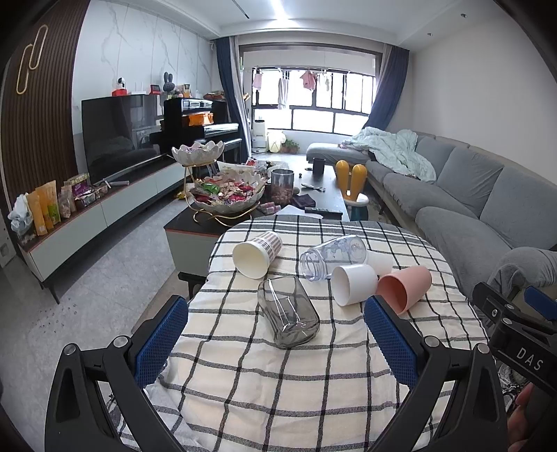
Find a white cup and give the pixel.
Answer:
(353, 284)

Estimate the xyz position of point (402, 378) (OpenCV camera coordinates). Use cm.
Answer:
(4.9, 5.5, 5.8)

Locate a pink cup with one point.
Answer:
[404,289]

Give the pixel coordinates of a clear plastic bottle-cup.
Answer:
(332, 256)

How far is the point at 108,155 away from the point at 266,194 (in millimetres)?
1538

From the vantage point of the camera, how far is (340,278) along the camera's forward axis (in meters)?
0.356

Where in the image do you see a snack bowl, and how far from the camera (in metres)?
(228, 198), 0.756 metres

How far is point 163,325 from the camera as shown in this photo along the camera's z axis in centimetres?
7.5

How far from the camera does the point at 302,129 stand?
435.0 centimetres

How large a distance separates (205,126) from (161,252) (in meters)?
1.609

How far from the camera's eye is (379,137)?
7.585 feet

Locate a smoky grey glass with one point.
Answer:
(288, 316)

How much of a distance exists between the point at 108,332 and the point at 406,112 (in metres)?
4.236

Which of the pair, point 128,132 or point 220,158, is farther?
point 220,158

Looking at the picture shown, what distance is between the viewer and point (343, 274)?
0.345 metres

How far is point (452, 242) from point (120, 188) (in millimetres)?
2122

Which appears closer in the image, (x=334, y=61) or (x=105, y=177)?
(x=105, y=177)

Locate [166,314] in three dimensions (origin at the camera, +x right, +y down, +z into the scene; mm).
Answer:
(-48, 34, 81)

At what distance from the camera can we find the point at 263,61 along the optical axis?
3151 millimetres

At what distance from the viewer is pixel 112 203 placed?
121.0 centimetres

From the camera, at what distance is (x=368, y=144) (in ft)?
7.348

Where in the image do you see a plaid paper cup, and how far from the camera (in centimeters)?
(257,254), 37.9 centimeters

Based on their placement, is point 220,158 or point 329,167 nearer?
point 329,167
